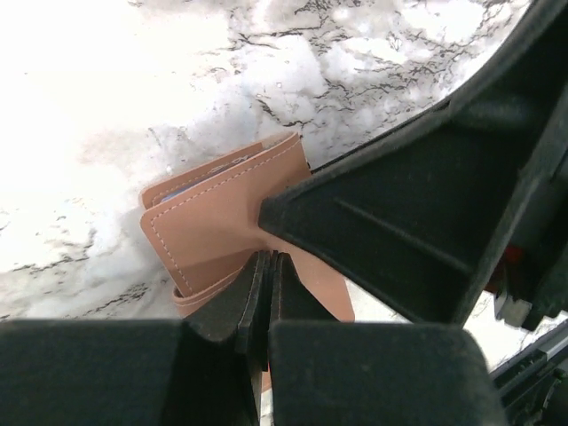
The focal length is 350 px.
Q: does the camera sit more than 30 centimeters from the card holder at pixel x=213, y=231
Reply YES or NO.
A: NO.
Q: point x=107, y=20 vs point x=500, y=101, which is further away
Tell me briefly.
A: Out of point x=107, y=20 and point x=500, y=101, the one further from the camera is point x=107, y=20.
Q: Looking at this photo, what's the depth of point x=249, y=193? Tell me briefly.
A: From where the picture was taken, point x=249, y=193 is about 14.0 centimeters away.
Q: Range to point x=33, y=298? Tell me briefly.
A: The distance from the camera to point x=33, y=298 is 12.7 centimeters.
